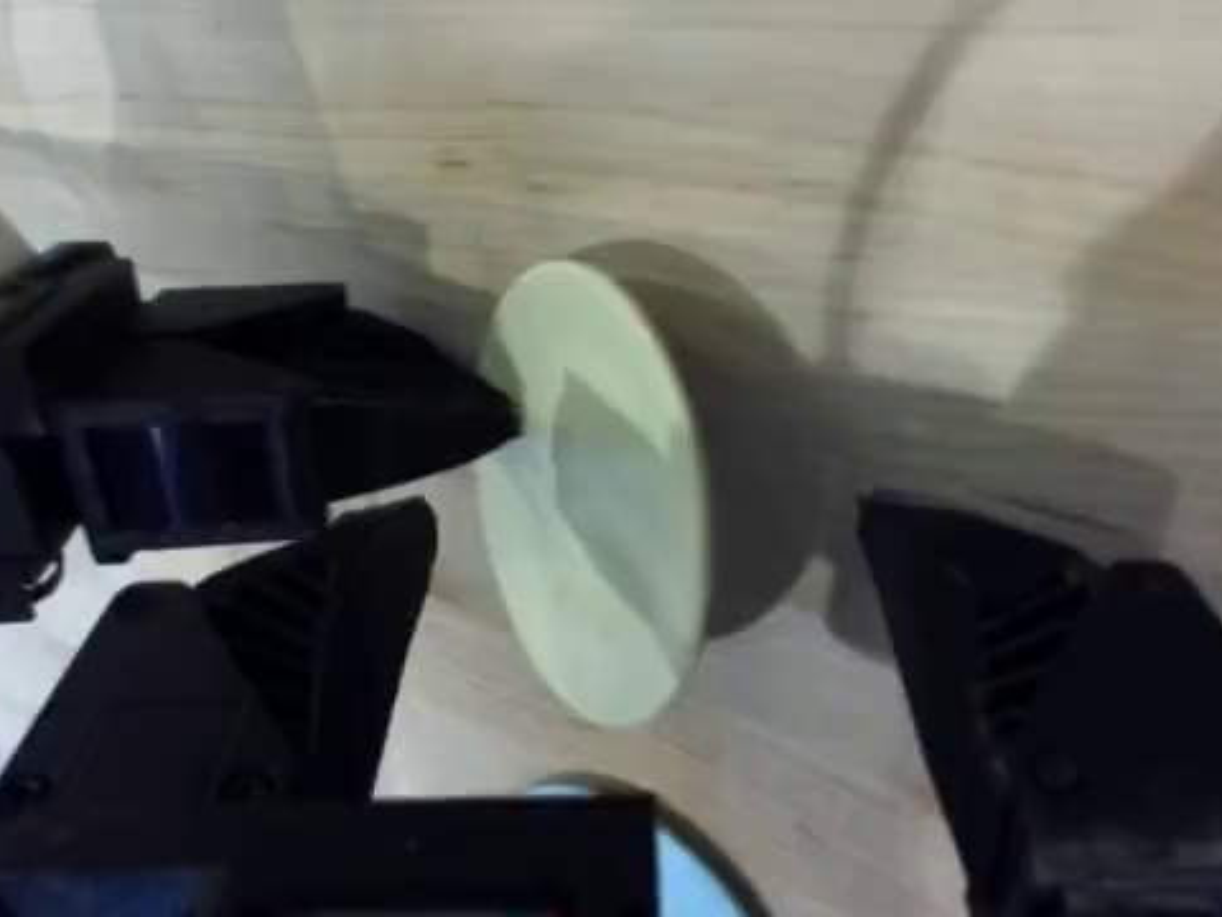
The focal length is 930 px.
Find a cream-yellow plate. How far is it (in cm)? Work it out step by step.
Pixel: (591, 487)
Endpoints: (577, 264), (608, 724)
Apparent size = sqrt((608 - 577)**2 + (724 - 264)**2) = 461 px
Real size ~ 11.2 cm
Depth = focal length * real size / apparent size = 930 * 11.2 / 461 = 22.6 cm
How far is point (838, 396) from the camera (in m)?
0.21
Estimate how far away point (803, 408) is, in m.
0.22
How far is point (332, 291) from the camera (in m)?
0.27
